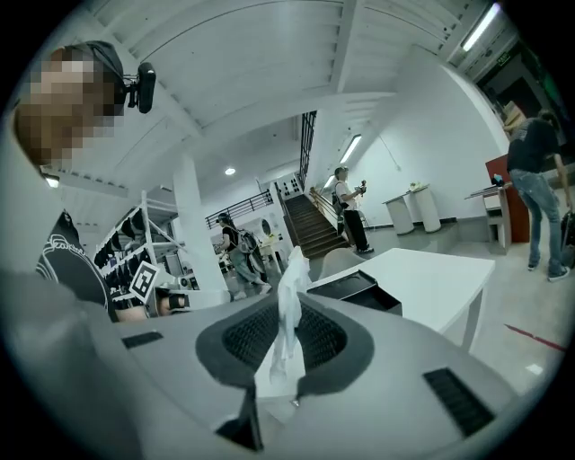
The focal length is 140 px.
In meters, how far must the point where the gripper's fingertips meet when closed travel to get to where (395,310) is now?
0.34

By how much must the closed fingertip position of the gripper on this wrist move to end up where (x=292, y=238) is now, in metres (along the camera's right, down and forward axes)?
(0.124, 0.214, 3.249)

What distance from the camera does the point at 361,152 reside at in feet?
10.35

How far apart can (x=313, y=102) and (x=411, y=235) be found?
2.69 metres

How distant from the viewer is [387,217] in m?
3.15

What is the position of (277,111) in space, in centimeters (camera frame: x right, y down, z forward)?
(-14.3, -156.5, 149.7)

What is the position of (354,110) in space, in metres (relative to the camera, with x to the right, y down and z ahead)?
(1.299, -2.298, 1.985)

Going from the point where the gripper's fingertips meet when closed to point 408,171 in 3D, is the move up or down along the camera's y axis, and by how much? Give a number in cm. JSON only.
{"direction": "up", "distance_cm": 116.7}

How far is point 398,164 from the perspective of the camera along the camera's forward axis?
2.20 meters

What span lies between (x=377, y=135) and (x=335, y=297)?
11.635 ft

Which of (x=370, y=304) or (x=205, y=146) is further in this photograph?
(x=205, y=146)

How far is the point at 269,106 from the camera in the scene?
1.46 metres

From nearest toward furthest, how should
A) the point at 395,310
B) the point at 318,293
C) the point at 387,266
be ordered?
the point at 395,310, the point at 318,293, the point at 387,266

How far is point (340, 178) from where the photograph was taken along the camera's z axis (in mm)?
2450

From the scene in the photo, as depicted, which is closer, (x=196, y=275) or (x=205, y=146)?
(x=196, y=275)

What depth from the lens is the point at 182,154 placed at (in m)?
1.46

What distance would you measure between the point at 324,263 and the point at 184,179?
6.356 ft

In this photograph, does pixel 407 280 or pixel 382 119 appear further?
pixel 382 119

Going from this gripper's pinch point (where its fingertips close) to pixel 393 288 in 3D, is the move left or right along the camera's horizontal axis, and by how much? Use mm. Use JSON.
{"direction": "right", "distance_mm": 397}

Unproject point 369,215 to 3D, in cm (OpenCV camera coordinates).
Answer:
(261.0, -40.3, 392.8)

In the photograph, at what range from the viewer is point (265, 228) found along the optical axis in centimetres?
396.3

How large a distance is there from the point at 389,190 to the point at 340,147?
1766mm

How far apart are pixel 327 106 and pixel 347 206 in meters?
1.73

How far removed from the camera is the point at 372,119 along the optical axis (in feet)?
7.39

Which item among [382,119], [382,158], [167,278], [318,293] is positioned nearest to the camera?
[167,278]

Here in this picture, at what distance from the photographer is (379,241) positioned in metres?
2.59

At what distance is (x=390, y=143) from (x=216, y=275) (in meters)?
3.86
